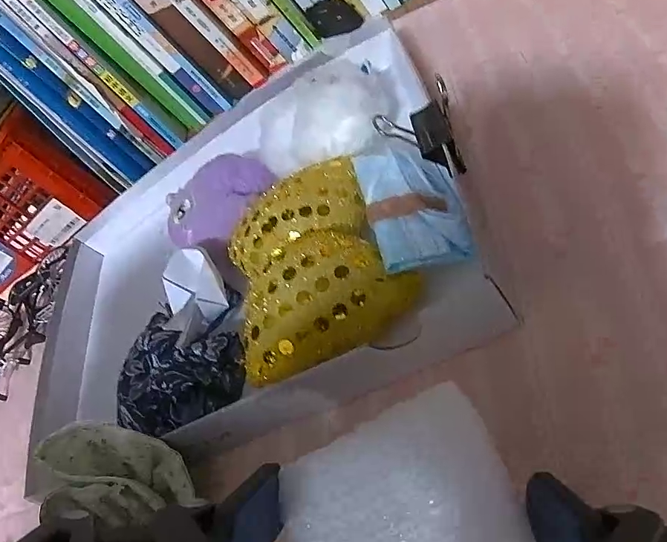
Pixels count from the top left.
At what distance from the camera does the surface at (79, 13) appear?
38.4 cm
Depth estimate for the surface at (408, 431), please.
12.8 cm
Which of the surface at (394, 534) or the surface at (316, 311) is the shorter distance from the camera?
the surface at (394, 534)
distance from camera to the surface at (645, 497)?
14.2 cm
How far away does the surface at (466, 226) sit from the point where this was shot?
19.9 cm
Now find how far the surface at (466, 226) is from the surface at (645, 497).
11.4 cm
